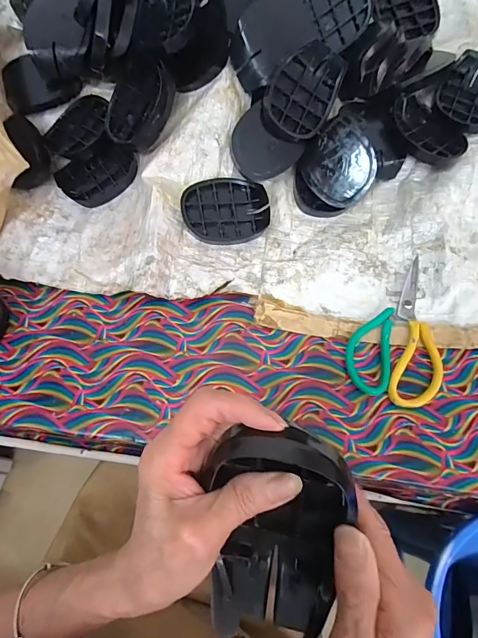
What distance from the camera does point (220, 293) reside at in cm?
47.5

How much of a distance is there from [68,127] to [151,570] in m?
0.616

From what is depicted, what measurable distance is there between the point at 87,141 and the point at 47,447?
0.437 meters

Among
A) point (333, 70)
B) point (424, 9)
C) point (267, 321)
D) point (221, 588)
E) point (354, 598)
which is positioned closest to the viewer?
point (354, 598)

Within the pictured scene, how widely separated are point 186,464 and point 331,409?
0.821 ft

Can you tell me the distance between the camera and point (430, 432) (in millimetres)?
407

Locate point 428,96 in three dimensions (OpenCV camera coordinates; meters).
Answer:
(0.273, -0.322, 0.545)

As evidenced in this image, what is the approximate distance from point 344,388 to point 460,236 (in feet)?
0.870

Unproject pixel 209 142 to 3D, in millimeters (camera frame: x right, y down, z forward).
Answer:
(-40, -242, 519)

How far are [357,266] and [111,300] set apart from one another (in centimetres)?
32.0

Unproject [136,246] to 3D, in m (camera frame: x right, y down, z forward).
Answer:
(-0.133, -0.095, 0.492)

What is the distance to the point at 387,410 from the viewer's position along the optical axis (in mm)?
416

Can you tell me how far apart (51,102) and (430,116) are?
1.832 feet

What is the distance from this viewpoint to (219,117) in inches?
20.23

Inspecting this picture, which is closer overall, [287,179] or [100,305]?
[100,305]

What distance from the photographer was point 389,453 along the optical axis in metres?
0.397

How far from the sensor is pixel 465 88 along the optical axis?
54.7cm

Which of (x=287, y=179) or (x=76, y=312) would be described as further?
(x=287, y=179)

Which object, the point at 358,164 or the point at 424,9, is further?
the point at 424,9

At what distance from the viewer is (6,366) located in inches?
17.59

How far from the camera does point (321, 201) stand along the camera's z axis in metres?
0.520

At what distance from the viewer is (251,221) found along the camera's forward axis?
1.678ft

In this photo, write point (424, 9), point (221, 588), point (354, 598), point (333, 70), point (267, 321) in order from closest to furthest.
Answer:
point (354, 598) → point (221, 588) → point (267, 321) → point (333, 70) → point (424, 9)
